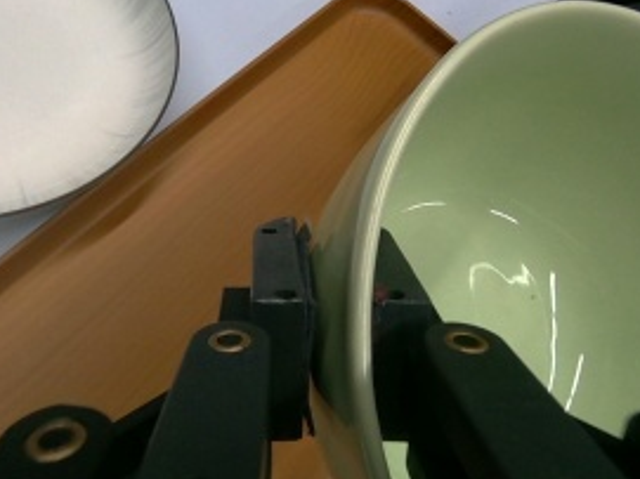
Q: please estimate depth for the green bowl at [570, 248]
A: Looks like 0.167m.
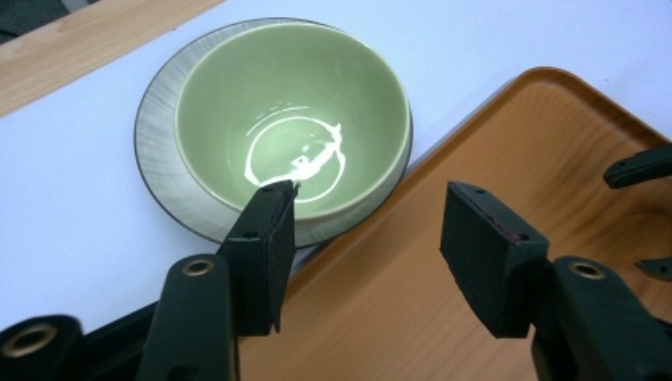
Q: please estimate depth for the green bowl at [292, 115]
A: Looks like 0.256m.
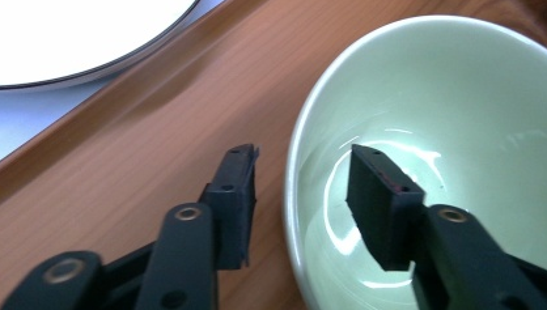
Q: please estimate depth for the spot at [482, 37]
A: Looks like 0.098m.
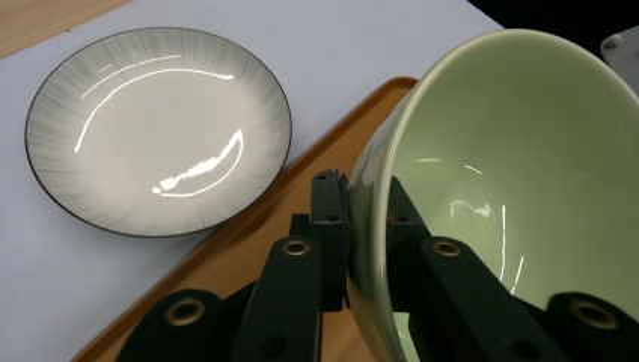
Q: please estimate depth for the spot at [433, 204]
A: Looks like 0.160m.
